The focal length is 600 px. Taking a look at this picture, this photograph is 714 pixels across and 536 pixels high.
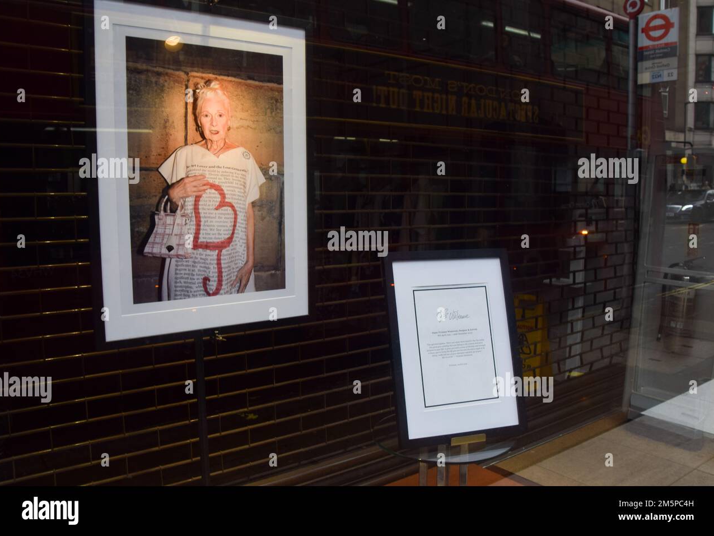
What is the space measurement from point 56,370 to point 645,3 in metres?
4.34

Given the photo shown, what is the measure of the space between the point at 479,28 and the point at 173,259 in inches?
98.0

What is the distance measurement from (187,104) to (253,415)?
1426 mm

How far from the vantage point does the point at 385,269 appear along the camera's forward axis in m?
1.92

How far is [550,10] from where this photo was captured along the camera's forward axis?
13.2 feet

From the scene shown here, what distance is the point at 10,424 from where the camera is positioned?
2.12 metres

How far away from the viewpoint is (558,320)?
431cm

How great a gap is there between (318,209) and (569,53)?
243cm

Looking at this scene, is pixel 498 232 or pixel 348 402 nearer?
pixel 348 402

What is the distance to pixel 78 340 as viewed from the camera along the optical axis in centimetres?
224

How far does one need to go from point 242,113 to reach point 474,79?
1882 millimetres

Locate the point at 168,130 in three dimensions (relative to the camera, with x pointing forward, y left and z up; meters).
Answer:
(2.01, 0.63, 0.46)

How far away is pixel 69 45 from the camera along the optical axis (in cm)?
218

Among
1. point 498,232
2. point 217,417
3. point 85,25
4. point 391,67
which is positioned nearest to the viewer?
point 85,25

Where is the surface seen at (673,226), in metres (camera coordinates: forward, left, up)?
(4.21, -2.24, 0.30)

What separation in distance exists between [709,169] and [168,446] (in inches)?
148

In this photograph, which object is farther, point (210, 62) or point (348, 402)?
point (348, 402)

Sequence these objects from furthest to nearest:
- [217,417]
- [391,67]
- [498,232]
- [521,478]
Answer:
1. [498,232]
2. [391,67]
3. [217,417]
4. [521,478]

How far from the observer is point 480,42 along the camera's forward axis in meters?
3.57

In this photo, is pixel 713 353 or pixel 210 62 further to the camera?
pixel 713 353

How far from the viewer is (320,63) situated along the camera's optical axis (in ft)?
9.35

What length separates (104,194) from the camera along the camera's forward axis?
187 centimetres

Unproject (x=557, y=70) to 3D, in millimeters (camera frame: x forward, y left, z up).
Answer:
(4104, -1382, 1356)
